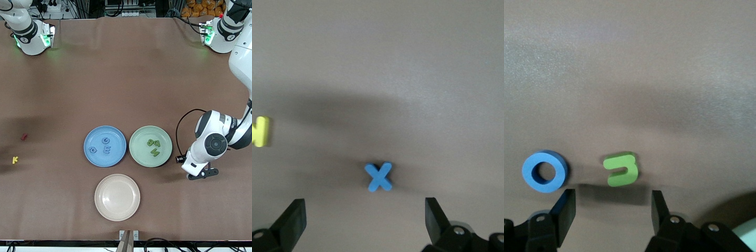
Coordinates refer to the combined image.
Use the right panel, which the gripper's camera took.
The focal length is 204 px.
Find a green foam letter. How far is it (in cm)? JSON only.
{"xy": [622, 169], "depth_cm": 15.9}
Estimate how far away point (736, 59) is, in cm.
14.2
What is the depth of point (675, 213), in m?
0.168
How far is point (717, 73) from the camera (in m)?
0.144
